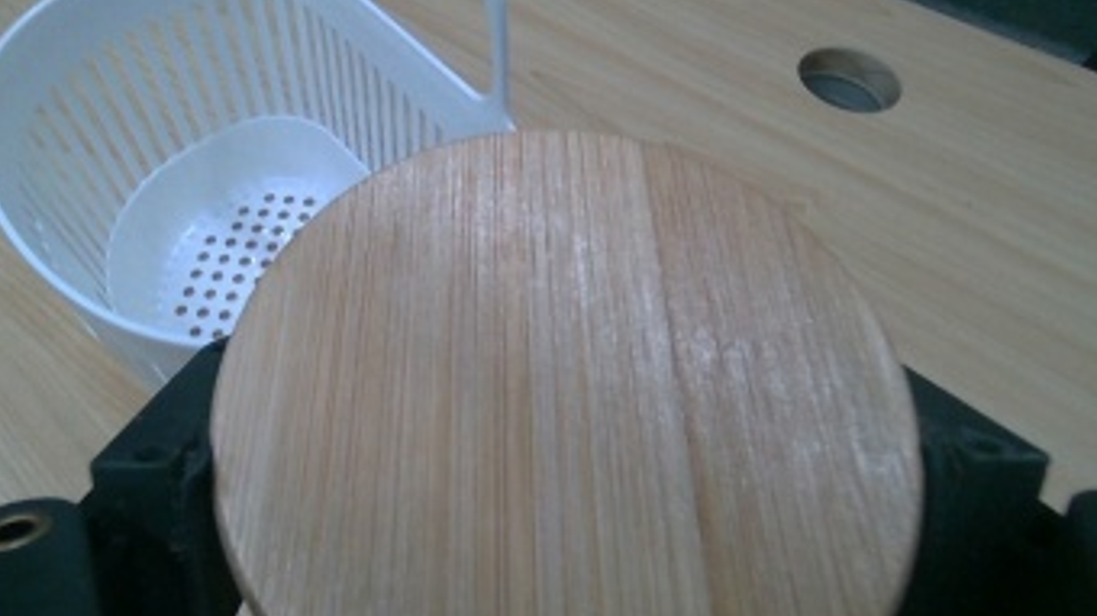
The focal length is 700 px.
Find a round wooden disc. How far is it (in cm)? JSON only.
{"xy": [566, 427], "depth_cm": 6.7}
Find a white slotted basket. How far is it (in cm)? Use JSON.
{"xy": [204, 85], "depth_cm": 25.9}
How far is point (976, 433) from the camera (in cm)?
6.9
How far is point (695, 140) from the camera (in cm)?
31.6
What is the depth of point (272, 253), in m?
0.277
